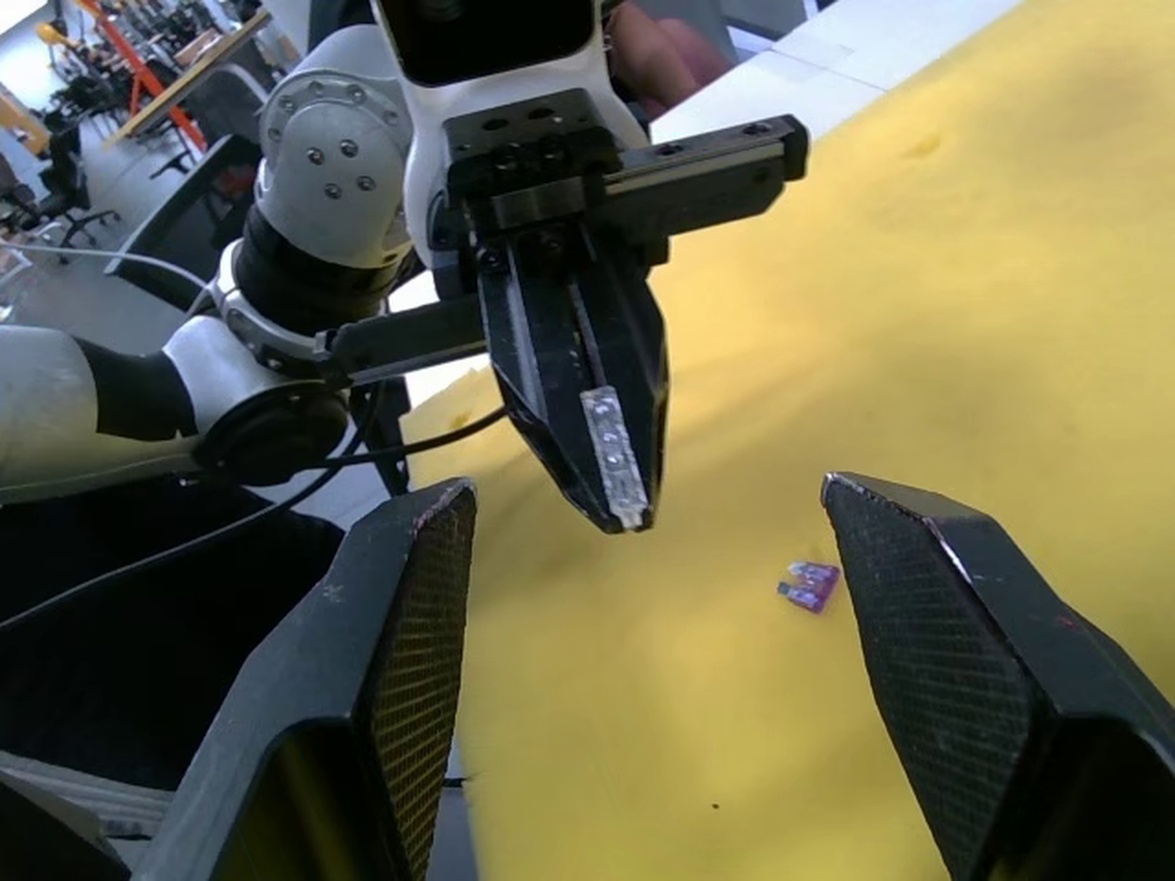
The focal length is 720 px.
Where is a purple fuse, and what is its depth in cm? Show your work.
Position in the image: (814, 579)
Endpoints: (797, 604), (818, 563)
Size in the image = √((818 - 797)² + (604 - 563)²) = 46 px
Physical size ≈ 1.7 cm
Depth = focal length × physical size / size in the image = 720 × 1.7 / 46 = 26.6 cm
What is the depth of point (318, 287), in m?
0.275
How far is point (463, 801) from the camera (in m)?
0.275
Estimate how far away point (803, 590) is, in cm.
25.6
